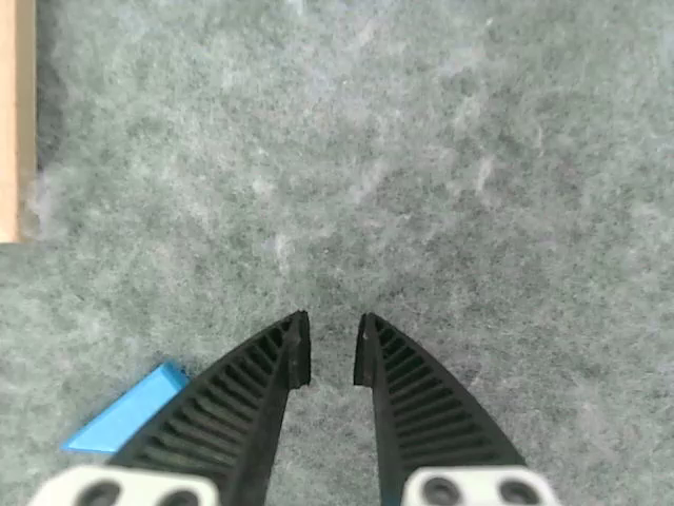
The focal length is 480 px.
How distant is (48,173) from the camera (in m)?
0.126

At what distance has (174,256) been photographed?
0.429 ft

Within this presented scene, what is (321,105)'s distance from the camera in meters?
0.130

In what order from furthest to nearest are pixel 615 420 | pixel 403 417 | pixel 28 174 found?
pixel 615 420 > pixel 28 174 > pixel 403 417

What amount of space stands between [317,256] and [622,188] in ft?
0.295

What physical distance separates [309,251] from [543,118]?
7.5cm

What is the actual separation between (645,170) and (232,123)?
0.118m

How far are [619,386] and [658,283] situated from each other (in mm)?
33

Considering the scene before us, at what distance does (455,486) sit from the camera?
0.243 feet

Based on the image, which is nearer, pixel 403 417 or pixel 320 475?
pixel 403 417

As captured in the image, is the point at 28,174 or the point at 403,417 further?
the point at 28,174

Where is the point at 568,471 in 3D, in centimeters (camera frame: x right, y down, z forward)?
(7.2, 6.8, 14.5)

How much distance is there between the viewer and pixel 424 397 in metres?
0.097

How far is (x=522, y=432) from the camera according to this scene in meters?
0.143

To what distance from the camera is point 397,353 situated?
11.0 cm

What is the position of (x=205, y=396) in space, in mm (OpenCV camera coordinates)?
(-25, 30, 96)

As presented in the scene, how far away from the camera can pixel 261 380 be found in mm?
104
